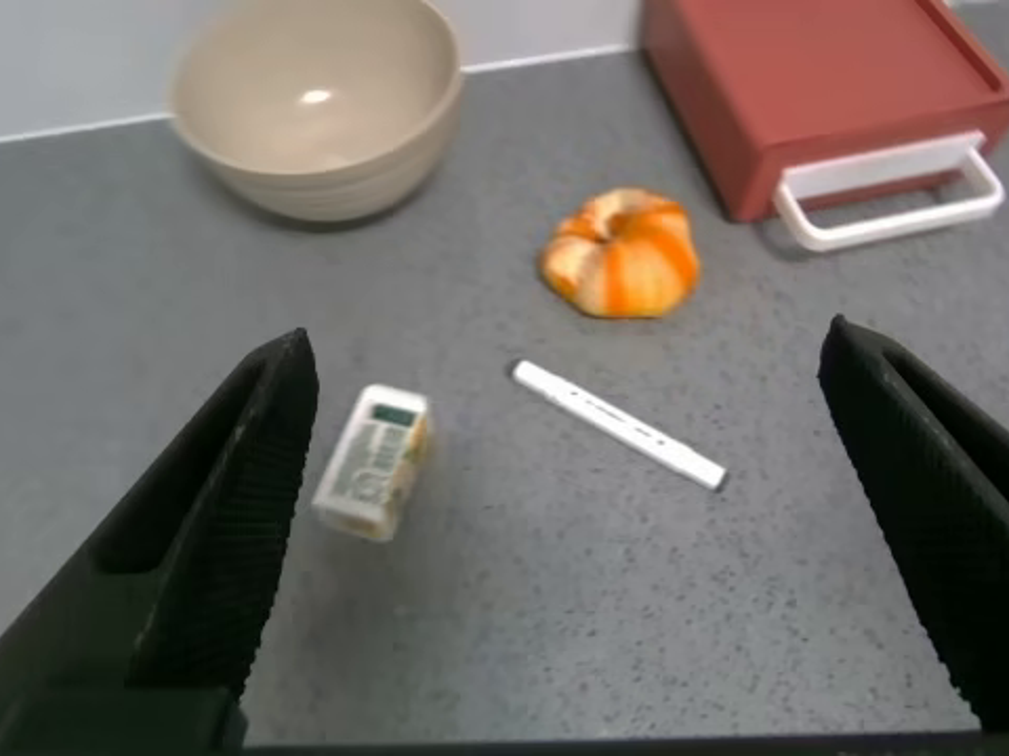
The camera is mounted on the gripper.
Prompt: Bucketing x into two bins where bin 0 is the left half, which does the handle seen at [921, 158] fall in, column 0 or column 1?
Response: column 1

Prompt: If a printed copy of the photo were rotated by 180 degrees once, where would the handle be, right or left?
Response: left

